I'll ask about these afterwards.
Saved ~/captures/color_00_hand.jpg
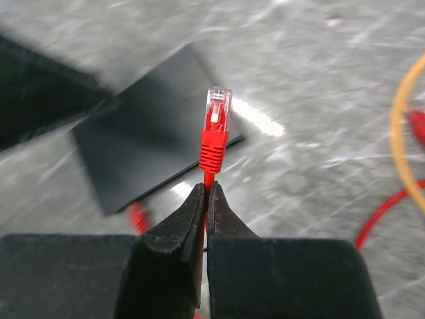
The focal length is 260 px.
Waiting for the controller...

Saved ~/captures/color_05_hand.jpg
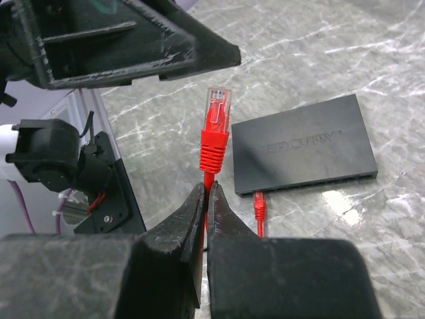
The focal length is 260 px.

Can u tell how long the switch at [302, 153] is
Around 15.8 centimeters
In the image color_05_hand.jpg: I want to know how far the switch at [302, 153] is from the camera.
Around 30.8 centimeters
